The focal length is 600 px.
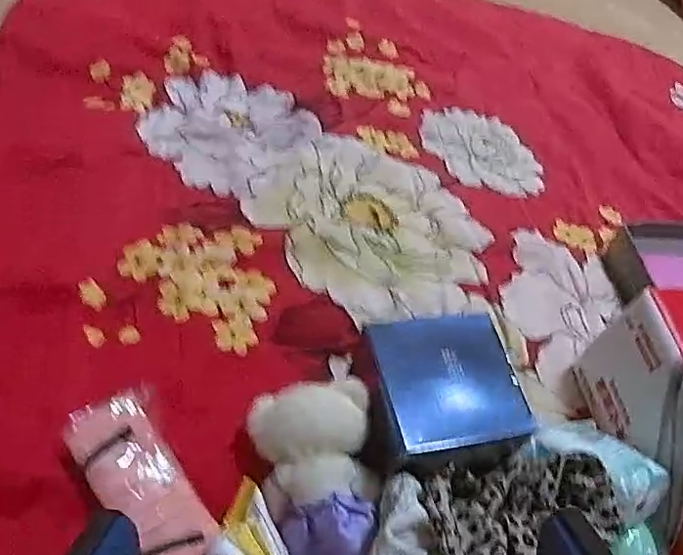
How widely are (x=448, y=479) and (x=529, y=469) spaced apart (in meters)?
0.05

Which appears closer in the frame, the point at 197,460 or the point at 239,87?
the point at 197,460

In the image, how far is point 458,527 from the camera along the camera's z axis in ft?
0.84

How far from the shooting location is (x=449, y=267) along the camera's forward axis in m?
0.41

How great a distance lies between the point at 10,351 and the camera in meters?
0.30

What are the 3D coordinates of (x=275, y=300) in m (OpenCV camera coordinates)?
(-0.040, 0.014, 0.364)

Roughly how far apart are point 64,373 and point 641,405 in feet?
1.07

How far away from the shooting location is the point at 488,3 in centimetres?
68.9

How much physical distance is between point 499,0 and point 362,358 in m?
0.64

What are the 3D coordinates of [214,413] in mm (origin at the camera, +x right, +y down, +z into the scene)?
(-68, 71, 308)

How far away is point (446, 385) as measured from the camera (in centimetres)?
28.5

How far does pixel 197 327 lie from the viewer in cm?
33.9

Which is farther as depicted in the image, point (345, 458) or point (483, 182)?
point (483, 182)

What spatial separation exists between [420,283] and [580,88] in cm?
38.3

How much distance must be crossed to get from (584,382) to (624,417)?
4.2 centimetres

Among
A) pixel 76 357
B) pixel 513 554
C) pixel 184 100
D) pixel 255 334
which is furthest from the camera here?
pixel 184 100

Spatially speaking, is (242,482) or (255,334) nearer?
(242,482)

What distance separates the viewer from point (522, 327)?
0.39 meters

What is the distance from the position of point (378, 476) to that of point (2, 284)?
24.6 centimetres

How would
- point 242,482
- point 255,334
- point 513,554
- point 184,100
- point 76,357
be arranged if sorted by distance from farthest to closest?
point 184,100, point 255,334, point 76,357, point 242,482, point 513,554

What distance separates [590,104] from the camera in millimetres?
602

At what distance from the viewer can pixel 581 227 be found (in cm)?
47.5

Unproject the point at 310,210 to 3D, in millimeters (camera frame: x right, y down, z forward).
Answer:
(-22, -47, 421)
